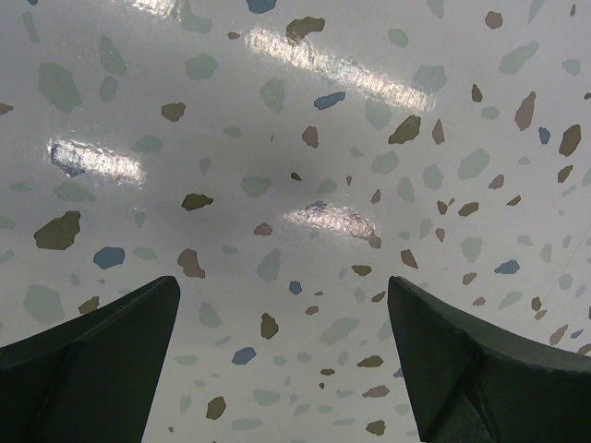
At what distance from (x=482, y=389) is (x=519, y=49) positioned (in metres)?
0.188

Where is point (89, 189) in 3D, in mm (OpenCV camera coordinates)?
(-101, -17, 170)

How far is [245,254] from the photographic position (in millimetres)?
200

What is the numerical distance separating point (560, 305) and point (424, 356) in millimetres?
232

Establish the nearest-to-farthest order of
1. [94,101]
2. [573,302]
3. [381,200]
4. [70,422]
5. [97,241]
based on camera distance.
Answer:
[70,422] → [94,101] → [97,241] → [381,200] → [573,302]

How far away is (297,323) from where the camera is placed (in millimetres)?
225

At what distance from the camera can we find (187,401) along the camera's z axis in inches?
9.05

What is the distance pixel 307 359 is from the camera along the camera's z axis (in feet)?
0.779

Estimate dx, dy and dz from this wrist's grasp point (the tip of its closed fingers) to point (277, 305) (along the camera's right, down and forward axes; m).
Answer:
(-0.006, 0.025, 0.068)

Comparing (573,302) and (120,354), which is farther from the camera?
(573,302)

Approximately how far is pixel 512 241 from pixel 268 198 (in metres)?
0.166

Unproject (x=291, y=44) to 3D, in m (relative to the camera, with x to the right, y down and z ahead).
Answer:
(-0.005, -0.083, 0.165)

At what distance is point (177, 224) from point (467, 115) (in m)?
0.167

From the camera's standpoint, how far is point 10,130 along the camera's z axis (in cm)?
15.4

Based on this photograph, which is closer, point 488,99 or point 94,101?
point 94,101

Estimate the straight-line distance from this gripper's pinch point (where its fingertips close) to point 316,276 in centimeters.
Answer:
6.9

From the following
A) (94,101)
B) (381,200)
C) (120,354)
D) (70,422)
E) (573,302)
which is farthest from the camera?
(573,302)

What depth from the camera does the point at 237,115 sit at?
0.171 m

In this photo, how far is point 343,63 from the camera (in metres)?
0.173

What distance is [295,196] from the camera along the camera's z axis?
193mm

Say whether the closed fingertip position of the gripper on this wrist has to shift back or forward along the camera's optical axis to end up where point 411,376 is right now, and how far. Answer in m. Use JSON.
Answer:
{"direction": "back", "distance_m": 0.030}

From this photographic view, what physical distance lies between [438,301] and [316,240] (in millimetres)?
100

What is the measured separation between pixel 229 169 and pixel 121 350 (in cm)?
10.3

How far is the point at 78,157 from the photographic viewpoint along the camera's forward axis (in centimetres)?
16.3

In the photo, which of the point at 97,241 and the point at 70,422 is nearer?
the point at 70,422

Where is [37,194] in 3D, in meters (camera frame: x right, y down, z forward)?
(-0.123, -0.014, 0.166)

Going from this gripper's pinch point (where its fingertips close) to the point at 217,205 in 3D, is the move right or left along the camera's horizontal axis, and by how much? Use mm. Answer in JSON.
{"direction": "left", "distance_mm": 35}
